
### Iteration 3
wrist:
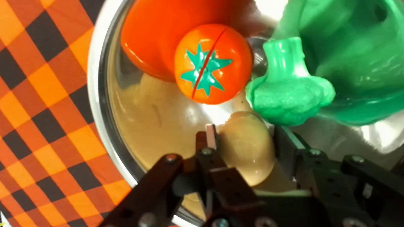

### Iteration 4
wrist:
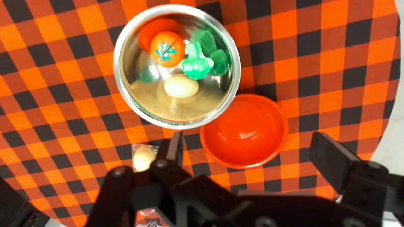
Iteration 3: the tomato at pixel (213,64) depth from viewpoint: 15.5 centimetres
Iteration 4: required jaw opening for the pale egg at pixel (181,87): 4.5 centimetres
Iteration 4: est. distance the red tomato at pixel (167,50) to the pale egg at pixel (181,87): 7.2 centimetres
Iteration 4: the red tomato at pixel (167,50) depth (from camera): 37.0 centimetres
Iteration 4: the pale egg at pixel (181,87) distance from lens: 41.6 centimetres
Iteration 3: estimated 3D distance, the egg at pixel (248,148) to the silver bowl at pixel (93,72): 10.8 centimetres
